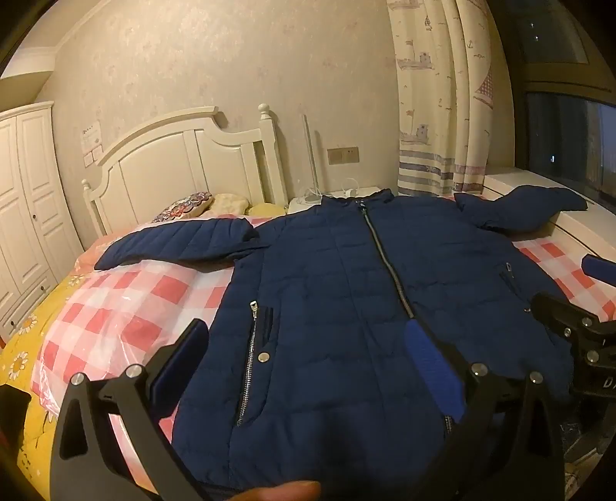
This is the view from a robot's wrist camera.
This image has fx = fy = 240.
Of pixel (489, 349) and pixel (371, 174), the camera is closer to pixel (489, 349).
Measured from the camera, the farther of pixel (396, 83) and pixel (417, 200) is pixel (396, 83).
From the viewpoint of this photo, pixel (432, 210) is 49.2 centimeters away.
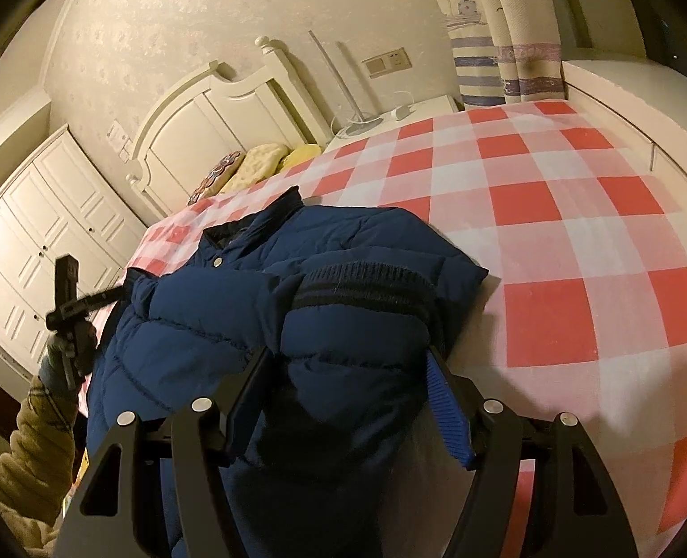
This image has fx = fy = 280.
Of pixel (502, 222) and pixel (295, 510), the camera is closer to pixel (295, 510).
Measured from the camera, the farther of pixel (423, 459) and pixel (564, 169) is pixel (564, 169).
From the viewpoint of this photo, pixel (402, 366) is 10.8 centimeters away.
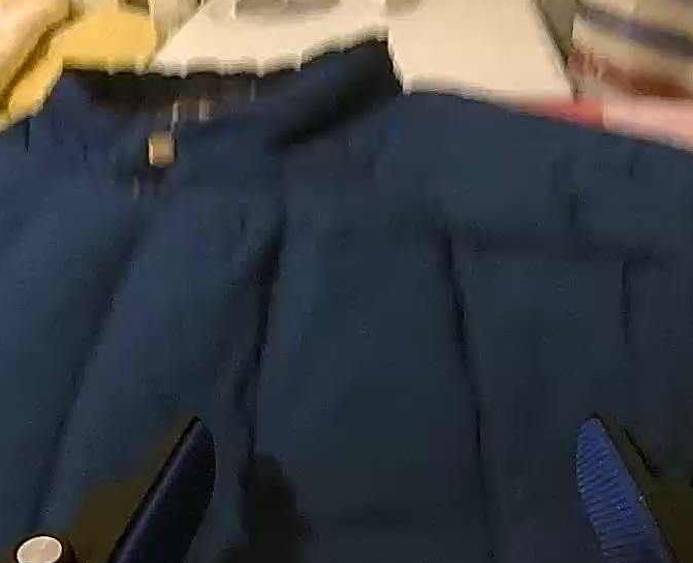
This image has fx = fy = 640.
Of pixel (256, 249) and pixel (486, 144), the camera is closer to pixel (256, 249).
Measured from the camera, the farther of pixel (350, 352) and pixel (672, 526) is pixel (350, 352).
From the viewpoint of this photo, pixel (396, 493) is 13.1 centimeters away.
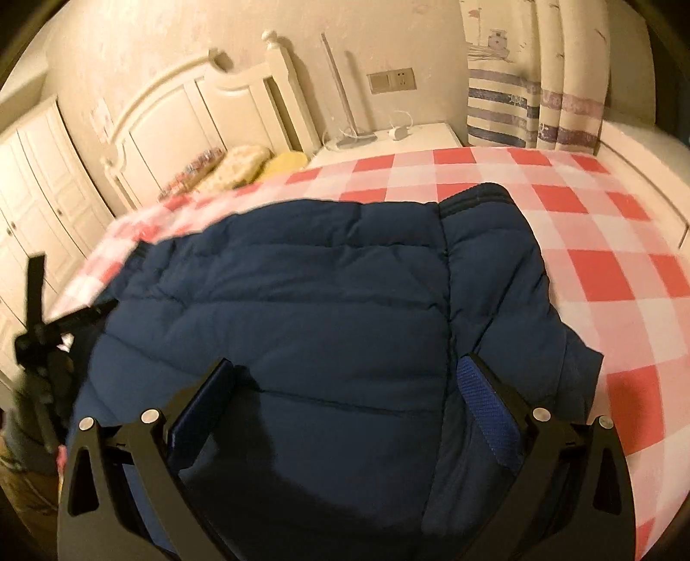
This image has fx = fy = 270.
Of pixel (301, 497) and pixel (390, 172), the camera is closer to pixel (301, 497).
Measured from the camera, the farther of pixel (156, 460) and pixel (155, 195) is pixel (155, 195).
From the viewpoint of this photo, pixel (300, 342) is 11.4 centimeters away.
